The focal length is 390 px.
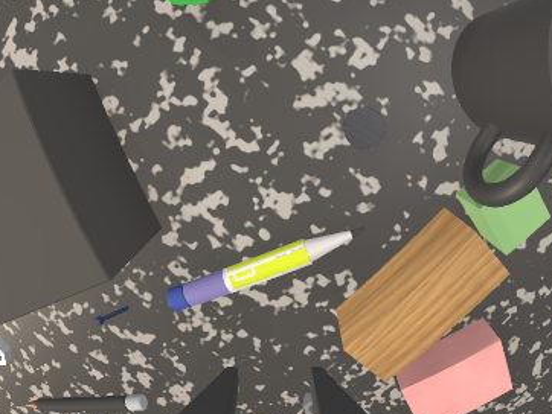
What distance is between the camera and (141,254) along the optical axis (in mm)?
218

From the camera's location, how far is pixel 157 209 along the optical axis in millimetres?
210

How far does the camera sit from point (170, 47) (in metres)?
0.187

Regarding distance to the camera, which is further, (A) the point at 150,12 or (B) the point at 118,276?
(B) the point at 118,276

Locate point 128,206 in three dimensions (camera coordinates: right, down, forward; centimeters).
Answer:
(-7.2, 0.0, 18.5)

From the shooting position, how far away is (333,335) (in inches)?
8.90

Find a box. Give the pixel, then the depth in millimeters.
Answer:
(29,197), 139 millimeters

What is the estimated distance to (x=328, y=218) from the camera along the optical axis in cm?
20.7

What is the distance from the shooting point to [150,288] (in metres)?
0.224

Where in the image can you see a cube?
[508,218]

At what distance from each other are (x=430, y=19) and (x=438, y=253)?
0.119 m

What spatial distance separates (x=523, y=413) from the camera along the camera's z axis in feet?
0.798

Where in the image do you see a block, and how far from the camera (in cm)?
[418, 296], 17.2 cm

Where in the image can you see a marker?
(255, 270)

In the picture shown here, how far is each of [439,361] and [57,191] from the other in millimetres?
218

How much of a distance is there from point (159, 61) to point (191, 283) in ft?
0.395

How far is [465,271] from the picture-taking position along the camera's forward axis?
168 mm

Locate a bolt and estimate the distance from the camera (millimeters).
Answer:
(101,320), 228 millimeters

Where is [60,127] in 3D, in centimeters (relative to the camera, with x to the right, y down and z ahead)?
(-9.3, -3.3, 14.9)

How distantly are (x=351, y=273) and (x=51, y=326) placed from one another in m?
0.207
